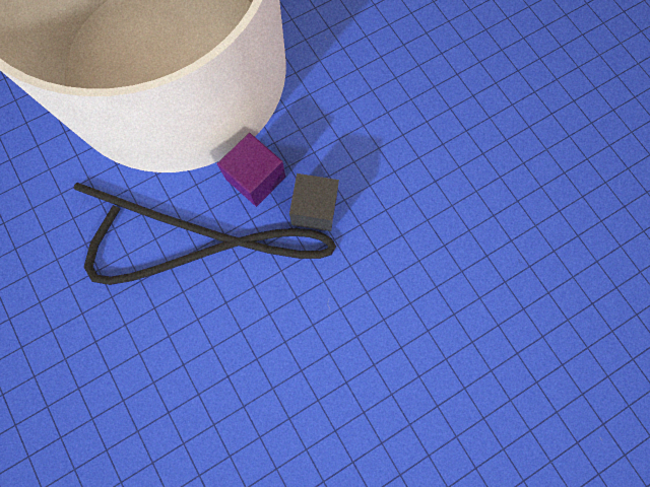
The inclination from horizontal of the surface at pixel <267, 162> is 0 degrees.
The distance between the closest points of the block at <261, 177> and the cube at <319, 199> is 1.3 cm.
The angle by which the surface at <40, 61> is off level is 90 degrees.
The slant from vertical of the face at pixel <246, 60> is 0 degrees.
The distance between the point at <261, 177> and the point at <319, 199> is 4.2 cm.
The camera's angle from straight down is 13 degrees.
